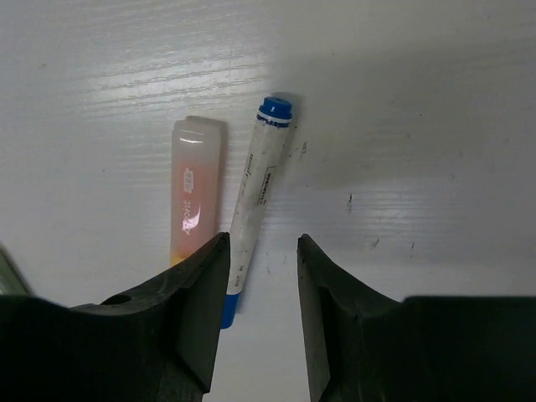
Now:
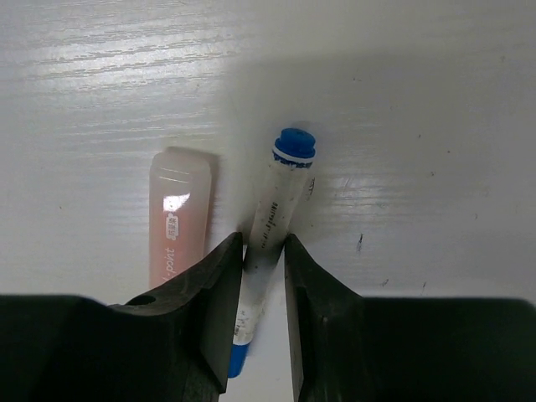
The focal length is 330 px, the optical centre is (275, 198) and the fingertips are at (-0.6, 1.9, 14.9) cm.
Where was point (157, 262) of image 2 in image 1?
[176, 213]
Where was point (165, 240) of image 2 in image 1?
[183, 193]
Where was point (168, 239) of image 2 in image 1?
[185, 192]
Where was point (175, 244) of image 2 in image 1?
[191, 197]
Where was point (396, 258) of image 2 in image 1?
[384, 218]
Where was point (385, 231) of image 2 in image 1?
[372, 192]
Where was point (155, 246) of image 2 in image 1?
[175, 199]
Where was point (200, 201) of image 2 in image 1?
[212, 159]
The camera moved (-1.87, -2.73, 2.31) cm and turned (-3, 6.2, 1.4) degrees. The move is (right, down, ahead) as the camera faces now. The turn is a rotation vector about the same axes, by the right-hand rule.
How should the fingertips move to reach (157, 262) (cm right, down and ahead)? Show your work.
Same point in image 1: (176, 213)
Lens distortion: small
With the camera's turn undone = (176, 213) rotated by (3, -6.2, -1.4) degrees = (136, 199)
Disparity in y = 199 − 262 = -63 px
Pixels from centre = 199 − 198 = 1 px
Depth = (focal length × move down − pixels from centre × move ahead) ÷ disparity = (330 × (-2.73) − 1 × 2.31) ÷ (-63) = (-900.9 − 2.31) ÷ (-63) = -903.21 ÷ (-63) = 14.3 cm
Right of the camera = (x − centre x) × depth ÷ focal length = (157 − 275) × 14.3 ÷ 330 = -5.1 cm
Down from the camera = (y − centre y) × depth ÷ focal length = (262 − 198) × 14.3 ÷ 330 = 2.8 cm
Offset = (right, down, depth) − fingertips = (-5.1, 2.8, 14.3) − (-0.6, 1.9, 14.9) = (-4.5, 0.9, -0.6) cm
Between the fingers? maybe
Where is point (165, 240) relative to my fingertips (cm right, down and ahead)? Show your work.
Same point in image 1: (183, 193)
Lens distortion: small
With the camera's turn undone = (183, 193) rotated by (3, -6.2, -1.4) degrees = (143, 178)
Disparity in y = 178 − 240 = -62 px
Pixels from centre = 178 − 198 = -20 px
Depth = (focal length × move down − pixels from centre × move ahead) ÷ disparity = (330 × (-2.73) − (-20) × 2.31) ÷ (-62) = (-900.9 − (-46.2)) ÷ (-62) = -854.7 ÷ (-62) = 13.8 cm
Right of the camera = (x − centre x) × depth ÷ focal length = (165 − 275) × 13.8 ÷ 330 = -4.6 cm
Down from the camera = (y − centre y) × depth ÷ focal length = (240 − 198) × 13.8 ÷ 330 = 1.8 cm
Offset = (right, down, depth) − fingertips = (-4.6, 1.8, 13.8) − (-0.6, 1.9, 14.9) = (-4.0, -0.1, -1.1) cm
Between the fingers? maybe
